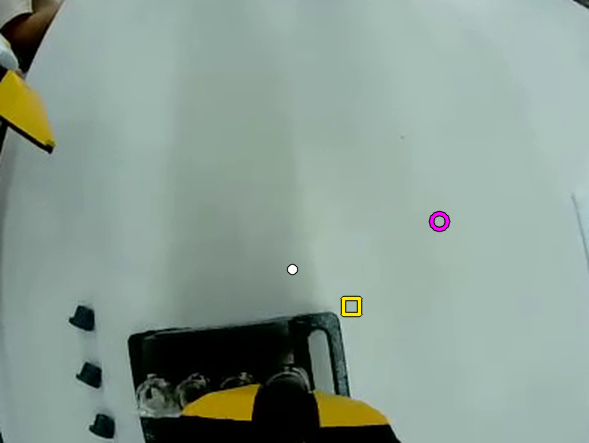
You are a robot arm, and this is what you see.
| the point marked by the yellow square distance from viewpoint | 19.6 centimeters |
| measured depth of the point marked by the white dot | 20.3 centimeters |
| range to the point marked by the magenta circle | 21.4 centimeters |
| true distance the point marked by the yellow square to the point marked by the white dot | 4.5 centimeters |
